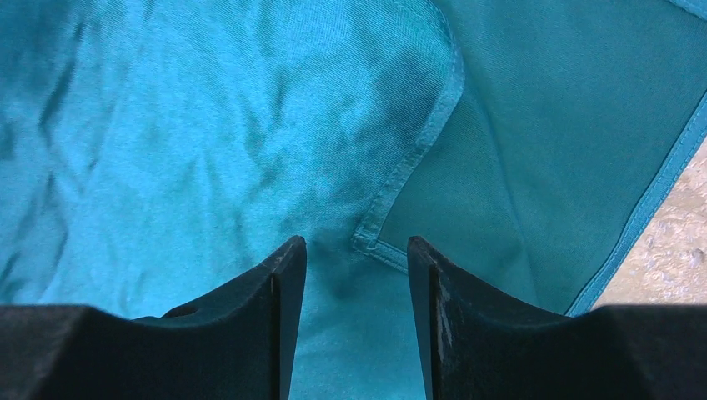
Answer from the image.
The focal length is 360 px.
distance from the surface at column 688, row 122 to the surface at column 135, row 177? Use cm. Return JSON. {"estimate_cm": 23.7}
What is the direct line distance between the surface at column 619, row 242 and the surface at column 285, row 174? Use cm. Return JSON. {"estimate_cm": 15.1}
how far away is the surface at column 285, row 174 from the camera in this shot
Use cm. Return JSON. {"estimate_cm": 15.6}
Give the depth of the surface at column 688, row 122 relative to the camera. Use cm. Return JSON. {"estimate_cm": 15.1}
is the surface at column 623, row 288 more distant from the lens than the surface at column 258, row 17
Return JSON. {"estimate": true}
